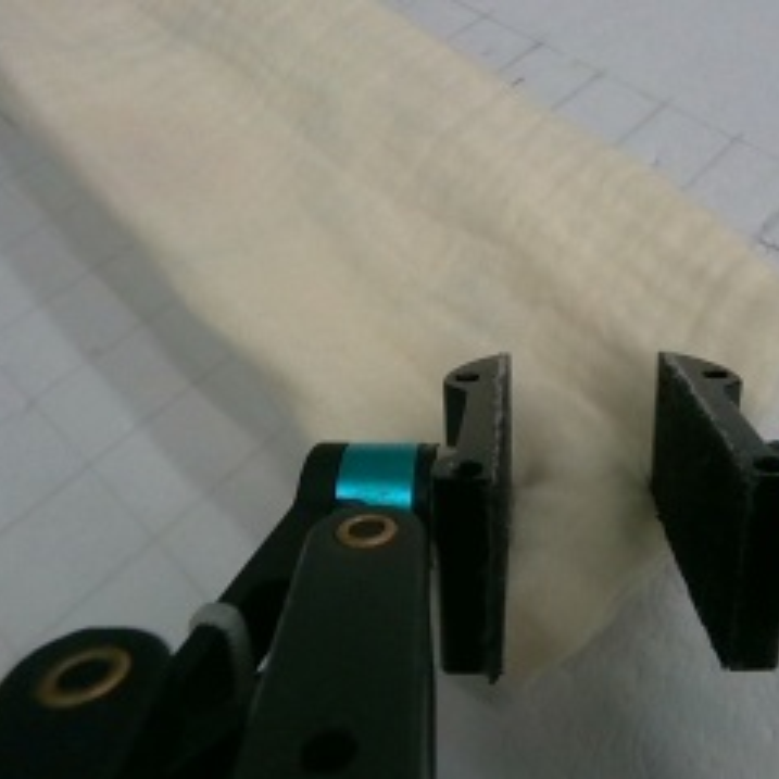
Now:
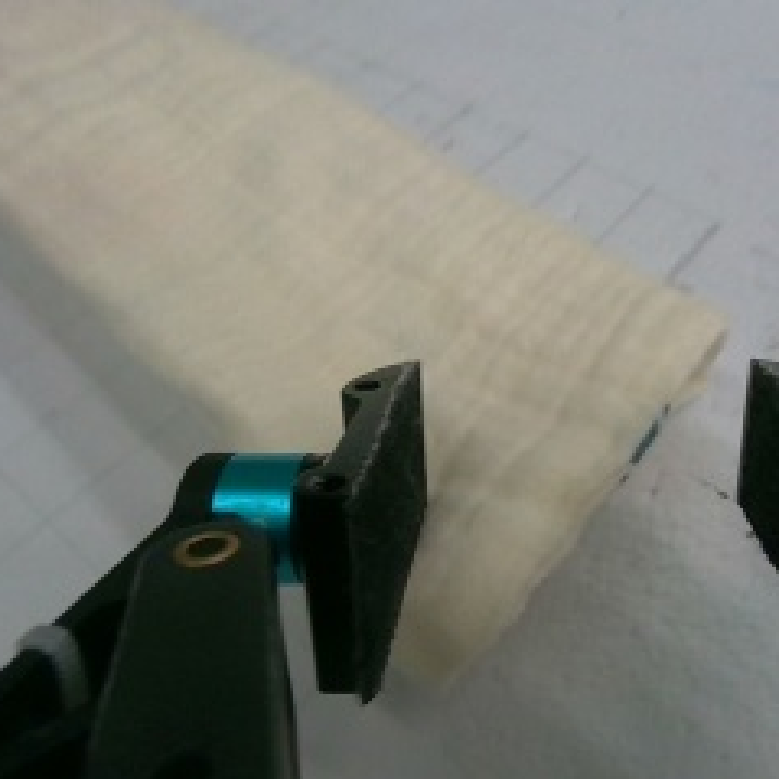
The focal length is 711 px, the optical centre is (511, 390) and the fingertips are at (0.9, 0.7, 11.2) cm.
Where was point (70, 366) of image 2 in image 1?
[114, 303]
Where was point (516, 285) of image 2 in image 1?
[593, 245]
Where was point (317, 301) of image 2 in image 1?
[387, 269]
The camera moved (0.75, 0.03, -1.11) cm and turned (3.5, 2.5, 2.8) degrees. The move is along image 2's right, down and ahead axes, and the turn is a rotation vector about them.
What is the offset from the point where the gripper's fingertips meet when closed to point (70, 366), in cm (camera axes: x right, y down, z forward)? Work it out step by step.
In image 1: (114, 303)
Lens distortion: small
With the camera's turn undone = (114, 303) rotated by (-3.5, -2.5, -2.8) degrees = (71, 366)
Parallax in x = 71 - 70 = 1 px, too small to triangulate
Depth ≈ 14.6 cm
Right of the camera = (x - centre x) · depth / focal length = (70 - 511) · 14.6 / 711 = -9.1 cm
Down from the camera = (y - centre y) · depth / focal length = (366 - 390) · 14.6 / 711 = -0.5 cm
From the fingertips = (right, down, depth) - fingertips = (-9.1, -0.5, 14.6) - (0.9, 0.7, 11.2) = (-10.0, -1.2, 3.4) cm
If I closed now, would that point be between the fingertips? no
